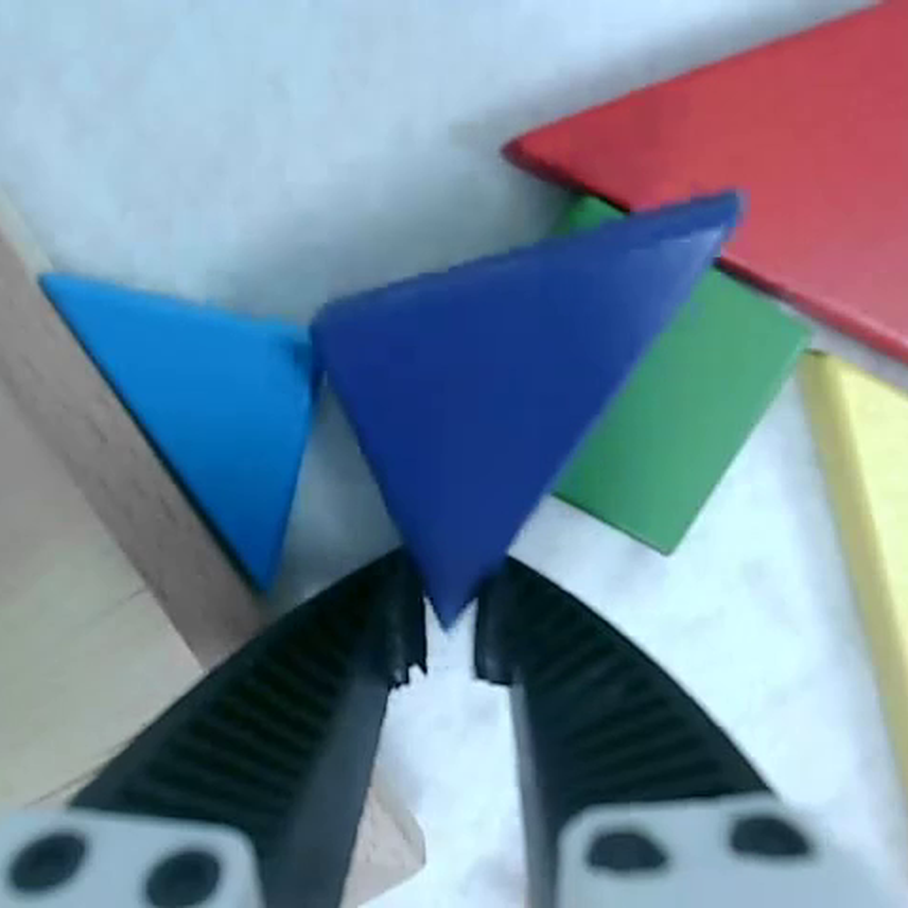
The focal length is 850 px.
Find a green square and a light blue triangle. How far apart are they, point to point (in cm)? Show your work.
Green square: pixel (685, 405), depth: about 11.1 cm
Light blue triangle: pixel (212, 398), depth: about 10.8 cm
Difference in the image plane: about 6.1 cm
Depth difference = 11.1 - 10.8 = 0.3 cm
Distance = sqrt(difference in the image plane^2 + depth difference^2) = sqrt(6.1^2 + 0.3^2) = 6.1 cm
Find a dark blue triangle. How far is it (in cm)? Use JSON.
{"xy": [496, 362], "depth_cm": 9.6}
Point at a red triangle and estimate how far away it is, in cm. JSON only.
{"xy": [865, 171], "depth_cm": 10.8}
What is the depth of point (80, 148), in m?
0.10
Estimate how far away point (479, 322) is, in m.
0.09
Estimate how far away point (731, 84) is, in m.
0.10
